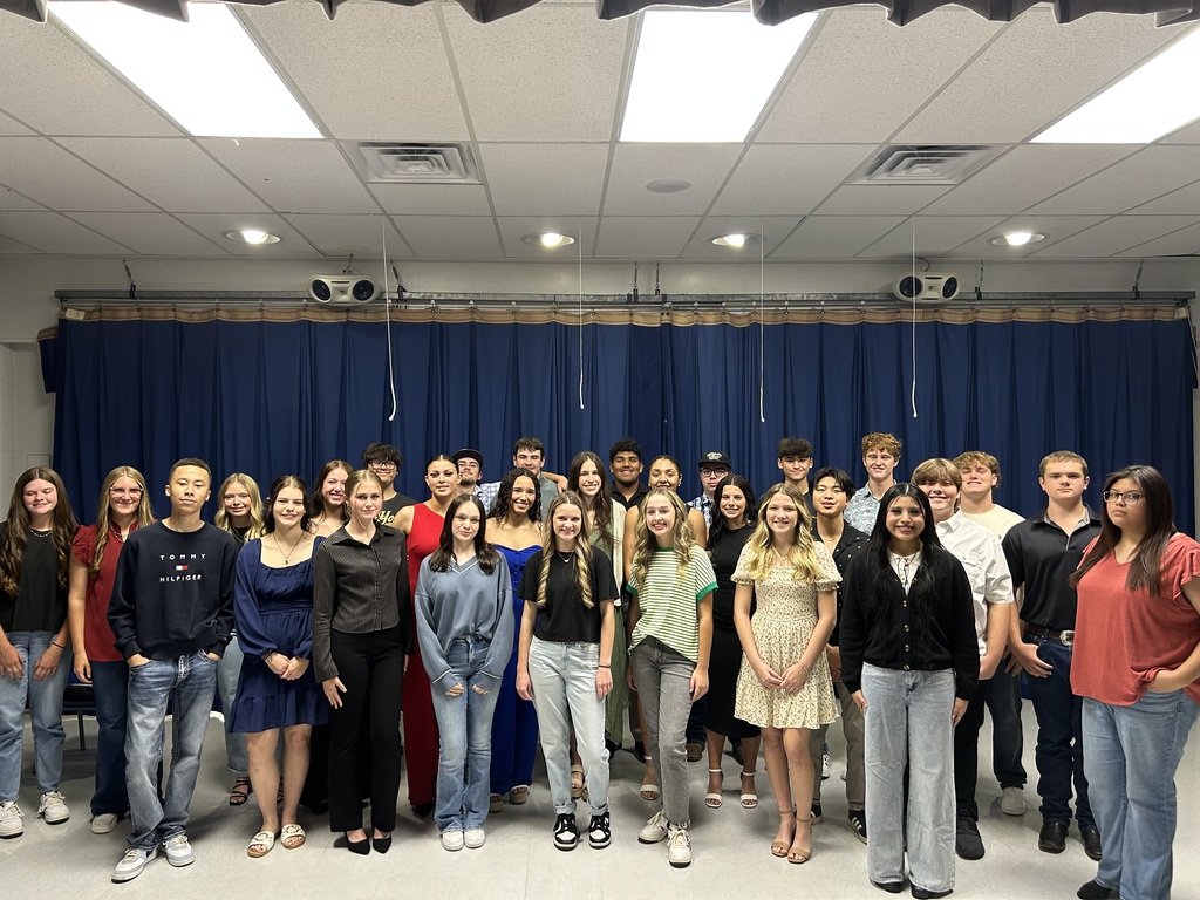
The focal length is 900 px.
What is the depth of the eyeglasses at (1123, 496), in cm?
341.1
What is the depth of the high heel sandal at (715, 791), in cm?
452.0
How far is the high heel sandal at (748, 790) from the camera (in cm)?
463.0
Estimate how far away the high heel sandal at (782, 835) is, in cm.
408.0
